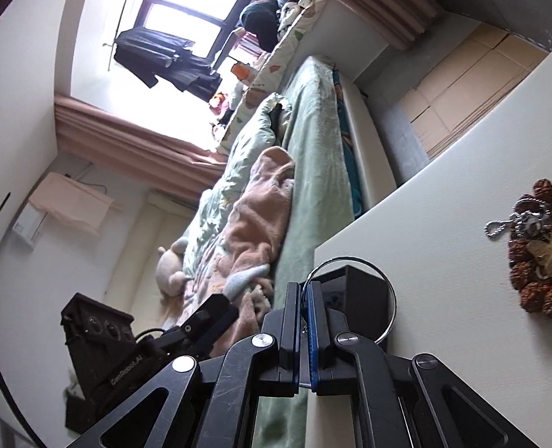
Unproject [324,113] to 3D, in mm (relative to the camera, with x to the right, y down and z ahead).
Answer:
(154, -365, 772)

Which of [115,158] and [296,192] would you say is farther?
[115,158]

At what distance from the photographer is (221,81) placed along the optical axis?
225.5 cm

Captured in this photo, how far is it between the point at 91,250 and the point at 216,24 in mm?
2484

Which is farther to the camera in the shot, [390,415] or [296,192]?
[296,192]

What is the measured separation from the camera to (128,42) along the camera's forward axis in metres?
1.536

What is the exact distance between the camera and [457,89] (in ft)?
2.356

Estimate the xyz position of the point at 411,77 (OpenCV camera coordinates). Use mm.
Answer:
(681, -768, 1025)

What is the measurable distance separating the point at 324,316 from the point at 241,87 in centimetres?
243.6

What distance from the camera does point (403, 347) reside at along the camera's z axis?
186 millimetres

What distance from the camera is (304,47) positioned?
1303 millimetres

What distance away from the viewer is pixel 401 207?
0.259m

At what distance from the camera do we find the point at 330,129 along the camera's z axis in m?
0.725

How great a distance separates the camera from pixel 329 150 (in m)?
0.635

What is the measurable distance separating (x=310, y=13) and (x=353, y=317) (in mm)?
1621

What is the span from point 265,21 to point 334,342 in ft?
6.641

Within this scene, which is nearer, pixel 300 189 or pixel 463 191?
pixel 463 191

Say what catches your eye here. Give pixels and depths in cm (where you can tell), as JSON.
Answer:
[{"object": "black box", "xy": [359, 288], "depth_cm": 21.2}, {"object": "silver chain", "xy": [499, 227]}, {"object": "thin silver bangle", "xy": [391, 291]}, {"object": "table", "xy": [462, 189], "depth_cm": 18.8}]
